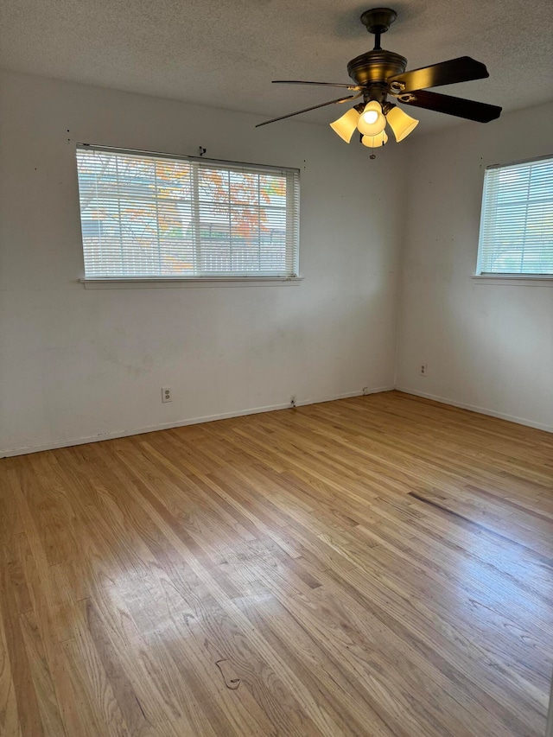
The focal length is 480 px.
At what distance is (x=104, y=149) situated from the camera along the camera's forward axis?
3.58 metres

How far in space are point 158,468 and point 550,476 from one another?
262 centimetres

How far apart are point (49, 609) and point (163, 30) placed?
2895mm

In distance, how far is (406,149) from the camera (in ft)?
16.6

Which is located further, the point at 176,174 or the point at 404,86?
the point at 176,174

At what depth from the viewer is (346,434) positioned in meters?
4.05

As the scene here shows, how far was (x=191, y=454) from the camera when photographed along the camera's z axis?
11.7 ft

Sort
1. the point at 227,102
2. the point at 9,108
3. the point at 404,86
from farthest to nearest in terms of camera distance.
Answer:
the point at 227,102, the point at 9,108, the point at 404,86

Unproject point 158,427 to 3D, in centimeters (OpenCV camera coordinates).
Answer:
(-101, 50, 413)

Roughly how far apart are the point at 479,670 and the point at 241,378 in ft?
10.4

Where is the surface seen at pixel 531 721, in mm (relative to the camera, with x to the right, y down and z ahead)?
(760, 1049, 1443)

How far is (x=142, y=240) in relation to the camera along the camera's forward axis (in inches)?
150

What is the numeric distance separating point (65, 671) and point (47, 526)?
1089 millimetres

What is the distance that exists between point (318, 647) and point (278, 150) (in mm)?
3922

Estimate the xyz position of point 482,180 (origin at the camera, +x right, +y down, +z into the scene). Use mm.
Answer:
(1878, -1716, 4418)

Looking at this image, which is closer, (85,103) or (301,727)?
(301,727)

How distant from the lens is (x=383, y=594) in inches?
79.4

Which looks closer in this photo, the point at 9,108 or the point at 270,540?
the point at 270,540

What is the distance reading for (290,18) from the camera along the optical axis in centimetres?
250

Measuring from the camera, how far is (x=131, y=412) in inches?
157

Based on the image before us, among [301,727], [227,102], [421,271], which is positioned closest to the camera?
[301,727]

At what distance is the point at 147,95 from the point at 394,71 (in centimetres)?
211

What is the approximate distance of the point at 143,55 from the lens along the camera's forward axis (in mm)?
2951
